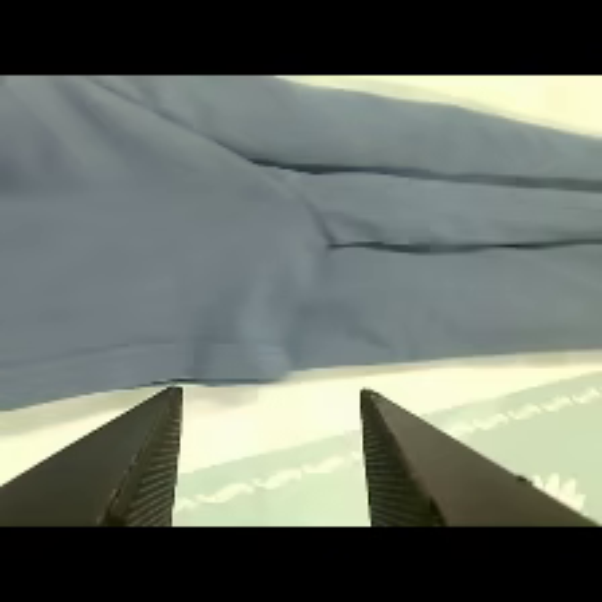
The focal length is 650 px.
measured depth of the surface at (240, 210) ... 35.8 cm.
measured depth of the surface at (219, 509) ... 37.0 cm.
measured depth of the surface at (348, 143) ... 38.6 cm.
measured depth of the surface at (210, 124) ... 34.5 cm.
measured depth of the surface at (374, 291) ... 40.6 cm.
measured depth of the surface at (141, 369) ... 34.0 cm.
